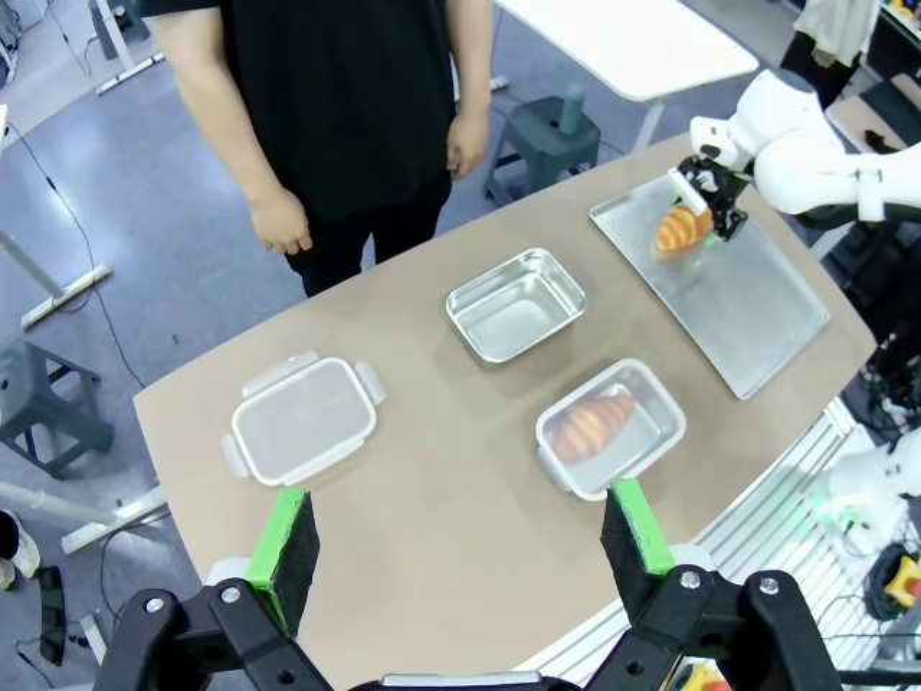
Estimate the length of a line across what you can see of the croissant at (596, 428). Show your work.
Actual span ≈ 7.0 cm
Edges: (573, 405), (610, 442)
Span in the image = √((610 − 573)² + (442 − 405)²) = 52 px
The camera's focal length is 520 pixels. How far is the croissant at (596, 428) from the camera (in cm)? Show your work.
Distance from the camera = focal length × actual span ÷ span in the image = 520 × 7.0 ÷ 52 = 70.0 cm
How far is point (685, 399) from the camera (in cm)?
73.4
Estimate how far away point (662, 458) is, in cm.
69.6
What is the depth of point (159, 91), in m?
2.276
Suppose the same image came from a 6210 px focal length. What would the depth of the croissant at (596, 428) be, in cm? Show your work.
Distance from the camera = focal length × actual span ÷ span in the image = 6210 × 7.0 ÷ 52 = 836.0 cm
